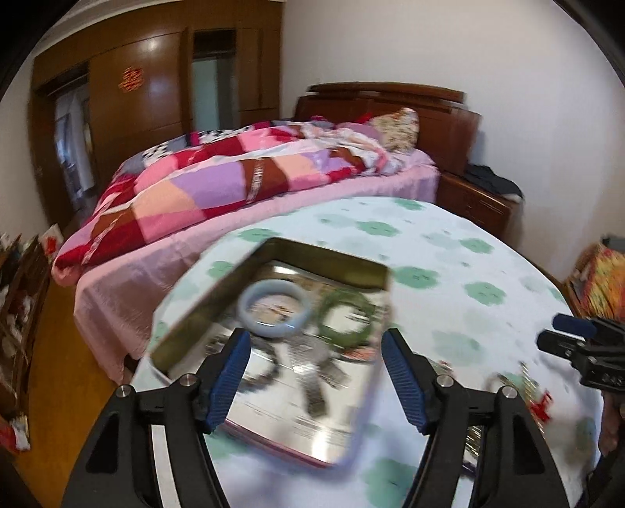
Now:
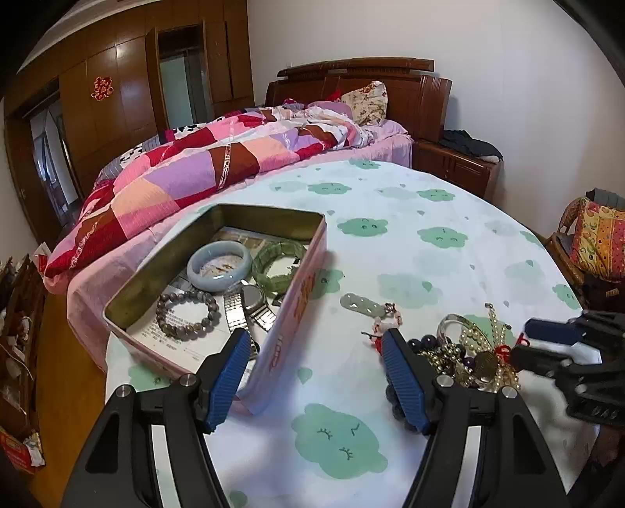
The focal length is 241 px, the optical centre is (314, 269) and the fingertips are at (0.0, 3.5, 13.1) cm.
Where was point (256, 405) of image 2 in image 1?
[331, 460]
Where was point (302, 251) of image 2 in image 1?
[365, 301]
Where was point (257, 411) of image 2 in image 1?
[332, 468]
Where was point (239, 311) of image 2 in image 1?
[309, 367]
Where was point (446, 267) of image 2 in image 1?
[489, 325]
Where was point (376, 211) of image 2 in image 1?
[425, 260]
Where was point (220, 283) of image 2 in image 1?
[280, 331]
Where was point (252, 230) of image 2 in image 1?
[306, 269]
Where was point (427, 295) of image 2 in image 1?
[475, 354]
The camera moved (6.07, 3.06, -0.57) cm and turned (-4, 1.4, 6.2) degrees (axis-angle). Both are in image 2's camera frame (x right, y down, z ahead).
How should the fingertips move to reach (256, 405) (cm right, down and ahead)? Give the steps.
In image 1: (331, 460)
Lens distortion: too large to triangulate
Depth ≈ 13.2 cm
Right of the camera ≈ -3.7 cm
Down from the camera ≈ 8.7 cm
From the fingertips = (right, down, depth) − fingertips = (-3.7, 8.7, 13.2) − (0.0, 3.5, 13.1) = (-3.7, 5.2, 0.1) cm
Between the fingers? no
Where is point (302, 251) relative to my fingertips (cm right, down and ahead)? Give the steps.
In image 1: (365, 301)
Lens distortion: small
Corrected for the turn = (365, 301) rotated by (4, -1.4, -6.2) degrees = (361, 279)
Disparity in x = 361 − 302 = 59 px
Pixels from centre = 361 − 314 = 47 px
Depth = (focal length × move right − pixels from centre × move ahead) / disparity = (241 × 6.07 − 47 × (-0.57)) / 59 = (1462.87 − (-26.79)) / 59 = 1489.66 / 59 = 25.2 cm
Right of the camera = (x − centre x) × depth / focal length = (302 − 314) × 25.2 / 241 = -1.3 cm
Down from the camera = (y − centre y) × depth / focal length = (251 − 269) × 25.2 / 241 = -1.9 cm
From the fingertips = (right, down, depth) − fingertips = (-1.3, -1.9, 25.2) − (0.0, 3.5, 13.1) = (-1.3, -5.4, 12.1) cm
Between the fingers? no
